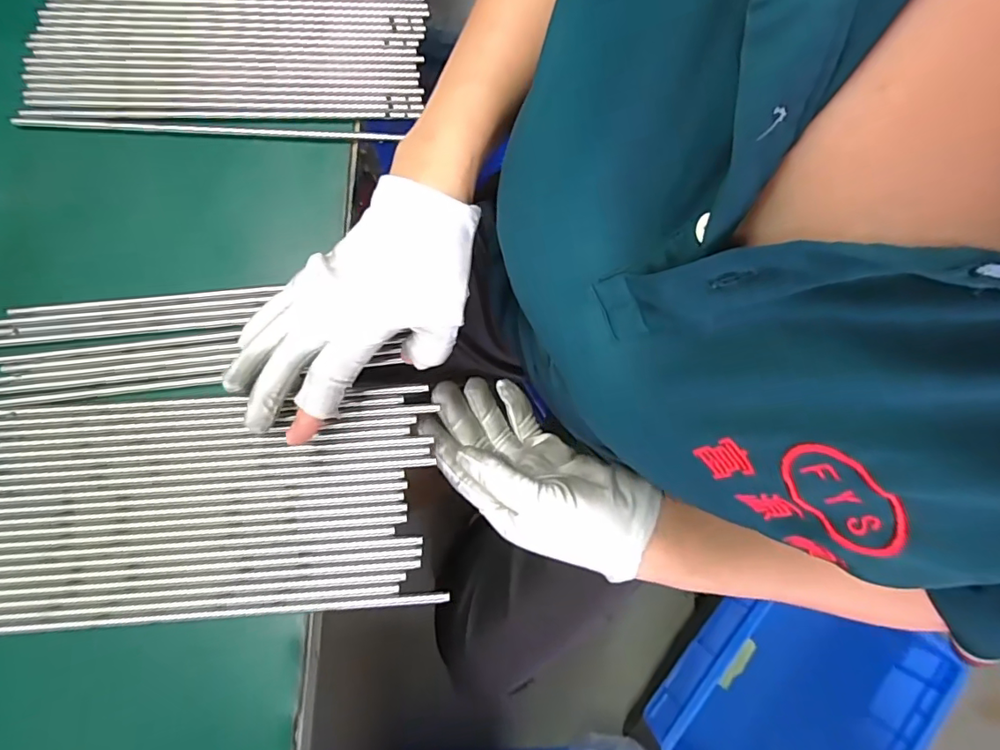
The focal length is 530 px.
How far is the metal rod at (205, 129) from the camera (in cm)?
34.2
